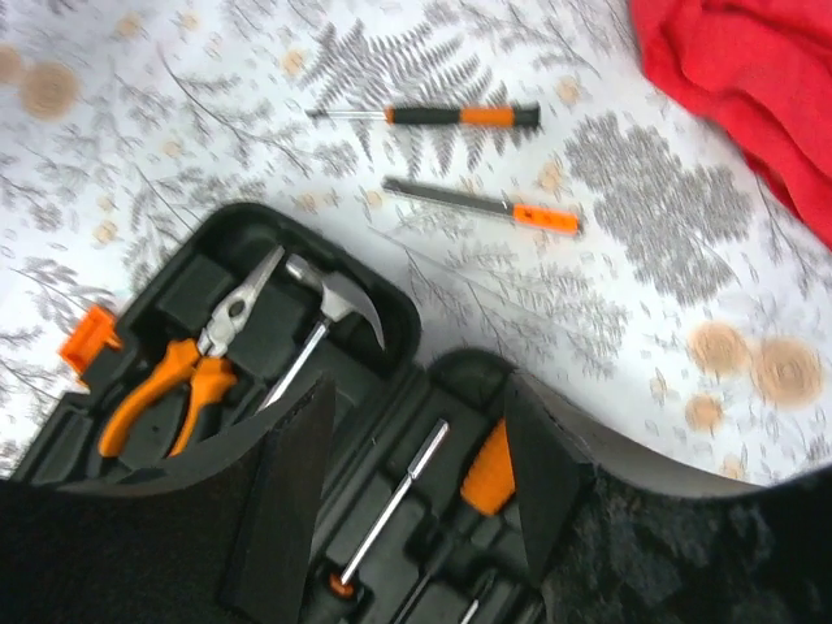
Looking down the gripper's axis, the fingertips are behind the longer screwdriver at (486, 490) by two centimetres.
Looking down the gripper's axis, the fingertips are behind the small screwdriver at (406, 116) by twenty-one centimetres.
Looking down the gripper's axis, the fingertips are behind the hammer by eleven centimetres.
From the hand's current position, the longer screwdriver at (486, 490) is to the right.
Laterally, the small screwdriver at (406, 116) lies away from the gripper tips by one centimetre left.
